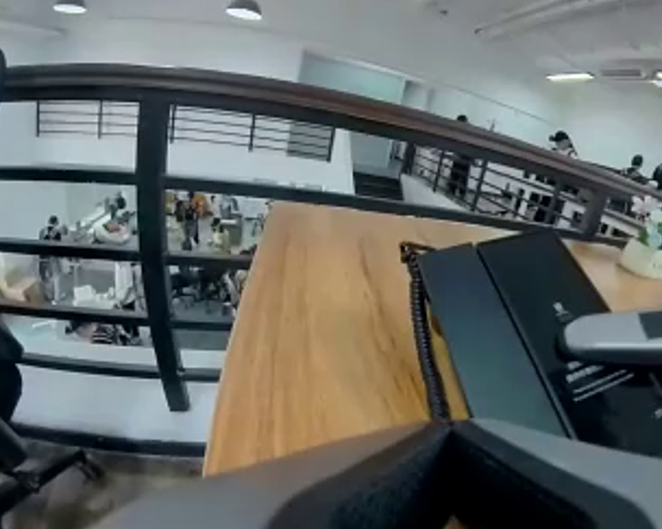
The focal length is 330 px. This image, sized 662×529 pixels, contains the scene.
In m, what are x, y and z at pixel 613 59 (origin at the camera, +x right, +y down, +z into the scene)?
(4.338, -3.475, 3.485)

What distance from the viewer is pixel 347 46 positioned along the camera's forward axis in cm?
559.9

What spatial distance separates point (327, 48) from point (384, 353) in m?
6.68

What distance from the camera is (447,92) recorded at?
5.81 metres

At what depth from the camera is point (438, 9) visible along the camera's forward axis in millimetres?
5116

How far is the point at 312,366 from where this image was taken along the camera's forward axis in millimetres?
285

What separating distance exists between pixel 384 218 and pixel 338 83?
250.50 inches

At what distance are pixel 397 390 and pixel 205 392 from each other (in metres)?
1.08

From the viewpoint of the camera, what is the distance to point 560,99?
15.515 ft

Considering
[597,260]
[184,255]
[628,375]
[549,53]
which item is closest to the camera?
[628,375]

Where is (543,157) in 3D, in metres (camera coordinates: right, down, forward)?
(0.582, -0.310, 0.766)

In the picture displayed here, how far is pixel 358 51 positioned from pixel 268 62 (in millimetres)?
1663

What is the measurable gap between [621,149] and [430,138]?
5676 millimetres

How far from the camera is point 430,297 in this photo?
0.24 metres

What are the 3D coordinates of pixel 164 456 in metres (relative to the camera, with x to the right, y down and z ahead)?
(-0.559, 0.594, 0.986)

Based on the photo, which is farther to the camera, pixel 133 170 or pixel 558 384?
pixel 133 170

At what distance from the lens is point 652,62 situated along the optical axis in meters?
2.94

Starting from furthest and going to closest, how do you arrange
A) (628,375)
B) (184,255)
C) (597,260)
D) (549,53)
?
(549,53) > (184,255) > (597,260) > (628,375)

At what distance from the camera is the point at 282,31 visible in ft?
17.76

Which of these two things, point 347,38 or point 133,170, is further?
point 347,38

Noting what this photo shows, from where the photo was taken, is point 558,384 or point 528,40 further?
point 528,40

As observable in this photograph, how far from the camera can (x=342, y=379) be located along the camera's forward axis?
0.894 feet

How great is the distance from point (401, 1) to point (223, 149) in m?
4.45
